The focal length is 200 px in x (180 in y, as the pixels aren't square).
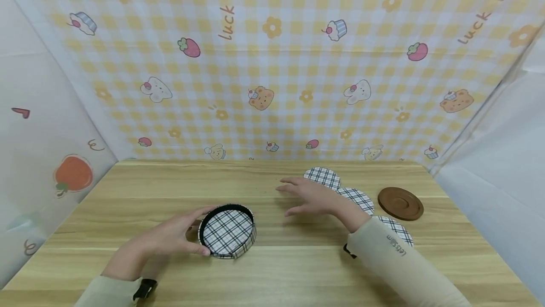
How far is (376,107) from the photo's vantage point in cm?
54.4

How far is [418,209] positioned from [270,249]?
0.39 metres

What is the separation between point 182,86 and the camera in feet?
1.59

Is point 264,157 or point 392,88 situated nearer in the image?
point 392,88

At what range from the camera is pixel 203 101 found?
51.7 centimetres

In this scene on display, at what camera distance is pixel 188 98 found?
506mm

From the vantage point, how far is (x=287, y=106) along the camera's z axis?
0.52 metres

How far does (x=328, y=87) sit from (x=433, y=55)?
0.24 meters

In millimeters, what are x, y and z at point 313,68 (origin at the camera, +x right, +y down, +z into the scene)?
(89, -222, 469)

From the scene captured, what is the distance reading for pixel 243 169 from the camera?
2.023 ft

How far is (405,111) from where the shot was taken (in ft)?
1.80

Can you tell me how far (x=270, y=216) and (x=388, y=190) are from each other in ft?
1.14

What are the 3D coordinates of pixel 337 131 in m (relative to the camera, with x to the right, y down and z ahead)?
(0.185, -0.074, 0.591)

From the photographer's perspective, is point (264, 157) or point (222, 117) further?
point (264, 157)

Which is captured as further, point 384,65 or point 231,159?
point 231,159

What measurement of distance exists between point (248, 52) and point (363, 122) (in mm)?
377

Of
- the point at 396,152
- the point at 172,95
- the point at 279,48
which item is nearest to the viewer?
the point at 279,48

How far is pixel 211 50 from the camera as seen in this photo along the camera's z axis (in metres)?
0.42

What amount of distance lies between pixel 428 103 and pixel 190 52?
0.61m

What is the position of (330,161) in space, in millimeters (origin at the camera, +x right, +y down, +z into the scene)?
(183, 29, 663)

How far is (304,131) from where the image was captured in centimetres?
58.4

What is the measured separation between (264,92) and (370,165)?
0.42 metres

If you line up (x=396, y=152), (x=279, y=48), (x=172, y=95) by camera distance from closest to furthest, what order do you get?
1. (x=279, y=48)
2. (x=172, y=95)
3. (x=396, y=152)
